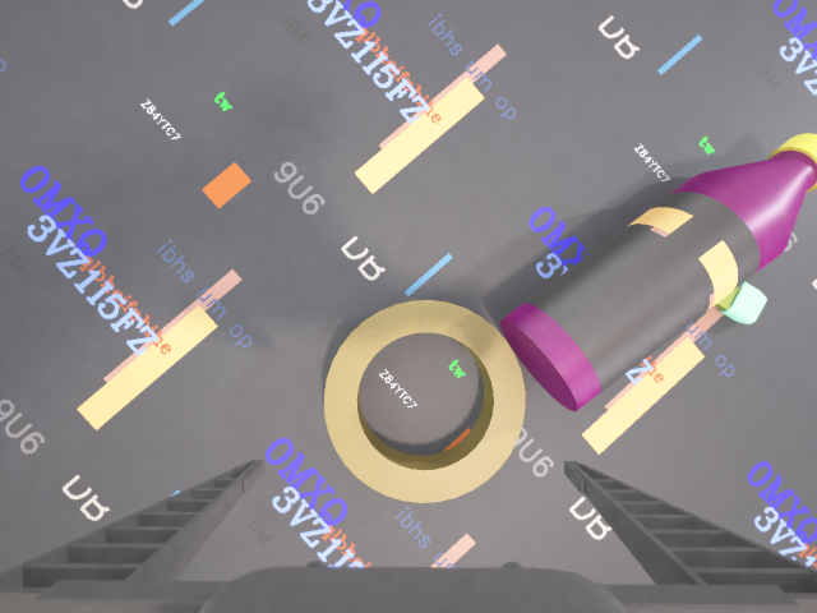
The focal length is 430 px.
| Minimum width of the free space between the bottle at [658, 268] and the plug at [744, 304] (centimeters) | 1.0 centimetres |
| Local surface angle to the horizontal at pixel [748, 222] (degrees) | 4° |
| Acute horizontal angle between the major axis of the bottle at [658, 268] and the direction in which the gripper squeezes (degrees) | 36° |
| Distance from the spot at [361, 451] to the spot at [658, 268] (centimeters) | 17.8 centimetres |
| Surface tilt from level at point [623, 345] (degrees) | 17° |
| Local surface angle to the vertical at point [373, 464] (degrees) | 90° |
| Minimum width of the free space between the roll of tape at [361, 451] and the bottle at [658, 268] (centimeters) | 0.4 centimetres |
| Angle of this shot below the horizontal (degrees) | 87° |
